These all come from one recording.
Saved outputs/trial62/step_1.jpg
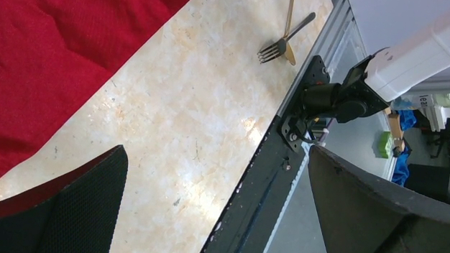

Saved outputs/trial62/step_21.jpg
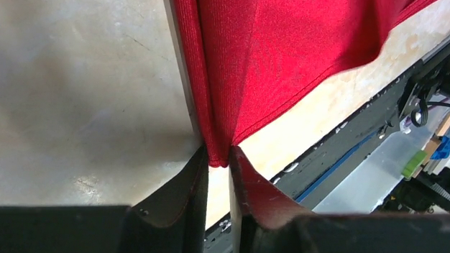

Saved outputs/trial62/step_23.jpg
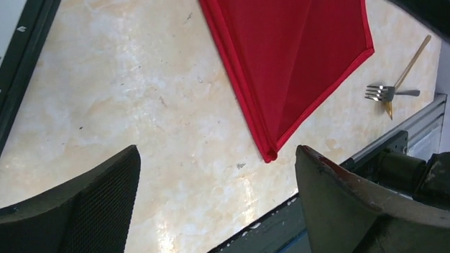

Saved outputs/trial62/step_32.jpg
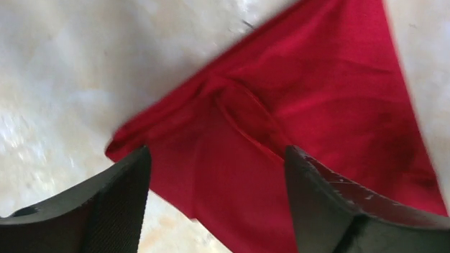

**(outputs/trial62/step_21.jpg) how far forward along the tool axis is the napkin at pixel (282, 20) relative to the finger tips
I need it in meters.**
The napkin at pixel (282, 20): 0.037 metres.

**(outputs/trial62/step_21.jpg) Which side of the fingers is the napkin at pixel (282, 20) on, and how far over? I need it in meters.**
It's 0.028 metres to the right.

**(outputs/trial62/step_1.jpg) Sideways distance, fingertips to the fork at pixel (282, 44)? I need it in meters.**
It comes to 0.107 metres to the right.

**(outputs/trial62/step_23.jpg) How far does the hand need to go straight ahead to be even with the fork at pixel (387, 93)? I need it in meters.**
Looks like 0.248 metres.

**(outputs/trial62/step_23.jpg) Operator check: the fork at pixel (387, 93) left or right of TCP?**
Going by the photo, right.

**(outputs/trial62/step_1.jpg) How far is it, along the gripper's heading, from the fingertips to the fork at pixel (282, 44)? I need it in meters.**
Roughly 0.338 metres ahead of the tips.

